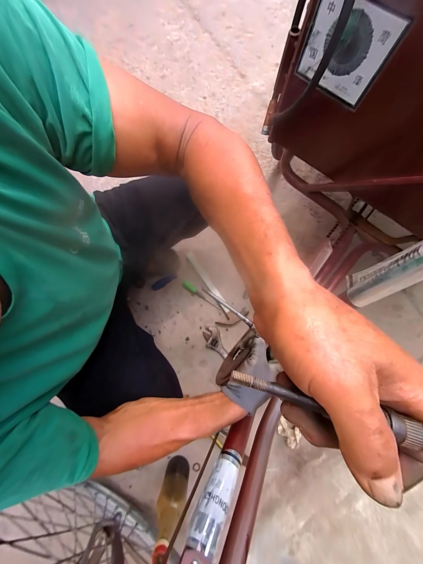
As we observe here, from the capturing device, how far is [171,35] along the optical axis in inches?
49.43

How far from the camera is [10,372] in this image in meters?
0.204

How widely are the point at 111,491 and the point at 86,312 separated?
2.428 feet

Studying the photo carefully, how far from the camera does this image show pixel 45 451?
225 millimetres

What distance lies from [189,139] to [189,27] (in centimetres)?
164.4

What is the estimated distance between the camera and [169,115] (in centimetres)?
22.3

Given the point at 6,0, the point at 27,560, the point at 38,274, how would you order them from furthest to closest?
the point at 27,560, the point at 38,274, the point at 6,0

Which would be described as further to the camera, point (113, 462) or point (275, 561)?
point (275, 561)

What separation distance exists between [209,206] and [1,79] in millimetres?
176

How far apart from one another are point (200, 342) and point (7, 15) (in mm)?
755

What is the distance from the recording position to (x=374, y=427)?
0.307ft

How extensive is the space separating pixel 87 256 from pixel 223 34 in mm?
1641

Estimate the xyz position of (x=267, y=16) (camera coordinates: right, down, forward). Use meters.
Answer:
(0.339, -1.608, 1.348)

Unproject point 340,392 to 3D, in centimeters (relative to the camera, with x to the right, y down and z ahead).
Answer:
(6.2, 5.4, 9.8)

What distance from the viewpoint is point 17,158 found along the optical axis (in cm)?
16.7

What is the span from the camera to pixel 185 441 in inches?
11.73

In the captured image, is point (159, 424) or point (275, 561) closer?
point (159, 424)

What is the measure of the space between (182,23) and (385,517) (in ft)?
7.760

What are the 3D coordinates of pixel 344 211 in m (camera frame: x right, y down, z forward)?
(0.352, -0.182, 0.563)

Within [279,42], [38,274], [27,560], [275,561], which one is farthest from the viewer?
[279,42]

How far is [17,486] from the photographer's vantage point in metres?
0.202

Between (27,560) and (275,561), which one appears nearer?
(27,560)

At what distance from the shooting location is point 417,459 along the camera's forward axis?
0.386 ft
